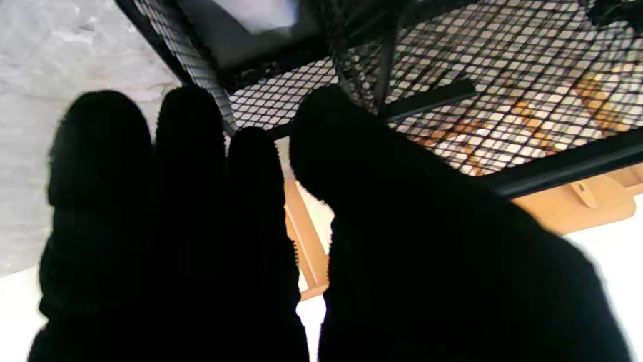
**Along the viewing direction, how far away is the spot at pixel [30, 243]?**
32.4 centimeters

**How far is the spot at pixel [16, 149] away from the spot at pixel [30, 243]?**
19.0 centimeters

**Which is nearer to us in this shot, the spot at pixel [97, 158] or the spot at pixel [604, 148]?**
the spot at pixel [97, 158]

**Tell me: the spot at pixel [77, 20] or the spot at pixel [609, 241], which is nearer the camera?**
the spot at pixel [77, 20]

